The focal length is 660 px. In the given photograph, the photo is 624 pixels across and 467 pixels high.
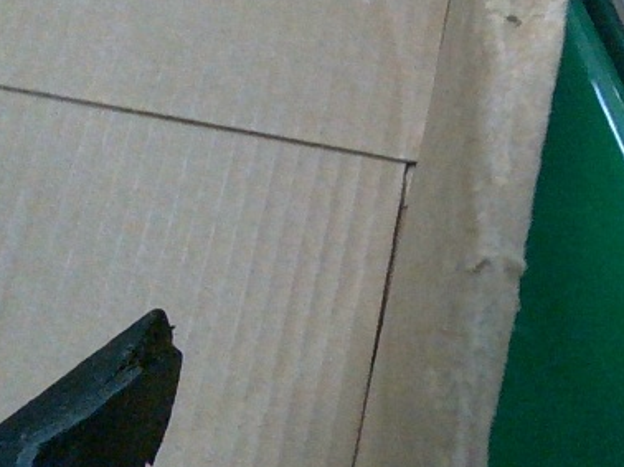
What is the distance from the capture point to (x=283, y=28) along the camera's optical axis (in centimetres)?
25.8

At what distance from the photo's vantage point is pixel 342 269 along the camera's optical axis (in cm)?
23.1

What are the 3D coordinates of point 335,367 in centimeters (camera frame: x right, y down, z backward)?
(0.8, 4.4, -22.4)

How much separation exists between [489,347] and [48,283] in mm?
202

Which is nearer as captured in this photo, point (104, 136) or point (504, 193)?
point (504, 193)

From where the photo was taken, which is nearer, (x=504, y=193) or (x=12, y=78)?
(x=504, y=193)

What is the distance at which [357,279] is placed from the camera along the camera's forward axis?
23.0 cm

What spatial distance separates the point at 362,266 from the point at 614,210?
0.418ft

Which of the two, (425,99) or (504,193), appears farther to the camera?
(425,99)

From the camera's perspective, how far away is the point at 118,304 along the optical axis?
23.6cm

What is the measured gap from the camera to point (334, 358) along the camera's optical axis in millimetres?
225

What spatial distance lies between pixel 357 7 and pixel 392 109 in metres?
0.047

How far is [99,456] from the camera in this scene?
8.2 cm

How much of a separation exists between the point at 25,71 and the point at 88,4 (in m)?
0.036

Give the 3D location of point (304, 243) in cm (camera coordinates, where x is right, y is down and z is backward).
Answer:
(-0.2, 0.3, -23.5)

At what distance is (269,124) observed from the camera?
0.814 feet

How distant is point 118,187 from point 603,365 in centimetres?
19.8

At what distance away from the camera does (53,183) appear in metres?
0.248

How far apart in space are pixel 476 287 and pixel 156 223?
187 millimetres

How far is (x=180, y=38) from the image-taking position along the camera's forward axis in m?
0.260

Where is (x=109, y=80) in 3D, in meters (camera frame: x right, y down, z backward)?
(-0.076, -0.059, -0.258)
